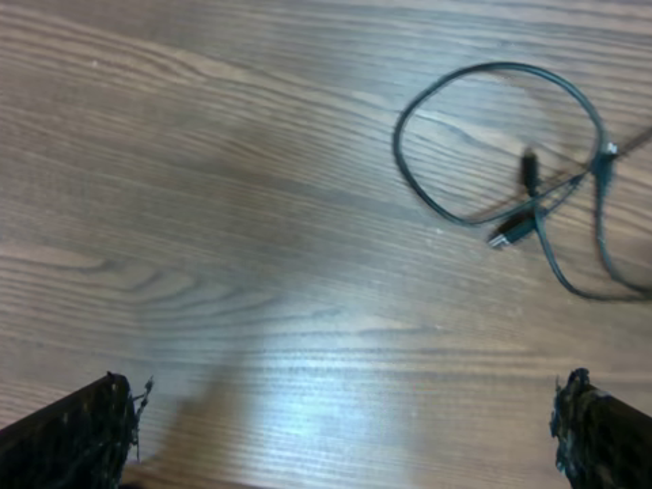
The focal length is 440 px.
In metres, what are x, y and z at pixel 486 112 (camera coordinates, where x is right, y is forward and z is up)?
(0.118, 0.315, 0.097)

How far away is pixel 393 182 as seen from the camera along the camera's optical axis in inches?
12.90

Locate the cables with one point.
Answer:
(501, 238)

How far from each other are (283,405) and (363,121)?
0.787ft

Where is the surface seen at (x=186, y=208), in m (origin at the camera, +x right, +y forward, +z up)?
(-0.102, 0.333, 0.027)

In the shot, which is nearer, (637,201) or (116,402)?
(116,402)

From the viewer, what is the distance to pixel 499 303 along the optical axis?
35.1 cm

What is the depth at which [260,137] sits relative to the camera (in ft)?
1.05

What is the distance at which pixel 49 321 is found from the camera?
355mm

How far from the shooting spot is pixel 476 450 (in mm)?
386

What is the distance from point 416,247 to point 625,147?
0.18 m

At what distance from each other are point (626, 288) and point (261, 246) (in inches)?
11.78

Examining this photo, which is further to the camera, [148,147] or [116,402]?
[148,147]

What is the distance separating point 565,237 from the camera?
33.7 centimetres

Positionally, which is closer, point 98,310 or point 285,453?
point 98,310

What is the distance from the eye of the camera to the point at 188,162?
12.78 inches

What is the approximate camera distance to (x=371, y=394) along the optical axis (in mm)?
372

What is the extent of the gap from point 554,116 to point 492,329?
17.3 cm
